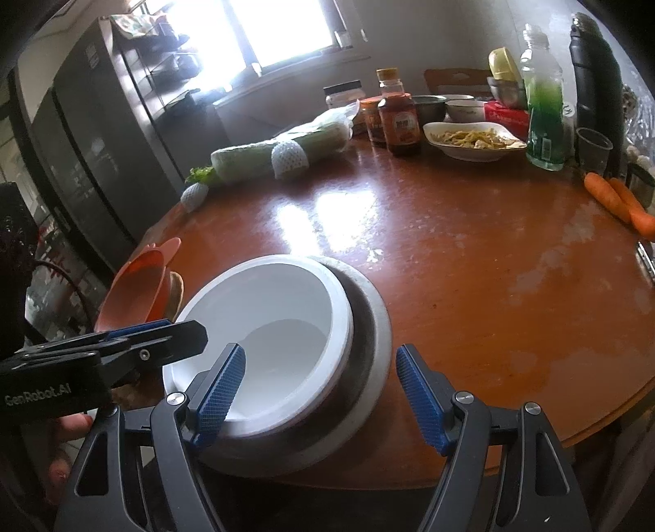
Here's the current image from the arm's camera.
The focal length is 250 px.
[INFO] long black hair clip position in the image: not in view
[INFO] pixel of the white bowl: 278,303
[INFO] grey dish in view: yes
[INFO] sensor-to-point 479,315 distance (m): 0.152
